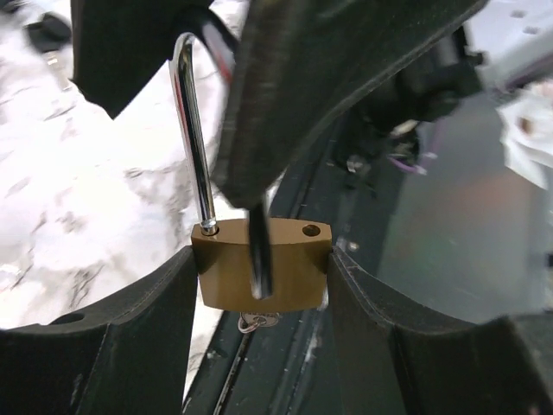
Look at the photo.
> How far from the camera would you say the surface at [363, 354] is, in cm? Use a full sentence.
From where the picture was taken, the surface at [363, 354] is about 8.1 cm away.
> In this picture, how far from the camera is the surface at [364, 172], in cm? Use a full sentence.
Relative to the camera, the surface at [364, 172] sits at a depth of 41.5 cm.
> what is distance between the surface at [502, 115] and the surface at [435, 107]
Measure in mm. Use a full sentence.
The distance separating the surface at [502, 115] and the surface at [435, 107] is roughly 408 mm.
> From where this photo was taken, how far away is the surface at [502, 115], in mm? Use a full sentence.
The surface at [502, 115] lies at roughly 638 mm from the camera.
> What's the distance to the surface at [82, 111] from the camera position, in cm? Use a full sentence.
Seen from the camera, the surface at [82, 111] lies at a depth of 27.1 cm.
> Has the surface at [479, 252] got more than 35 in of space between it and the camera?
no
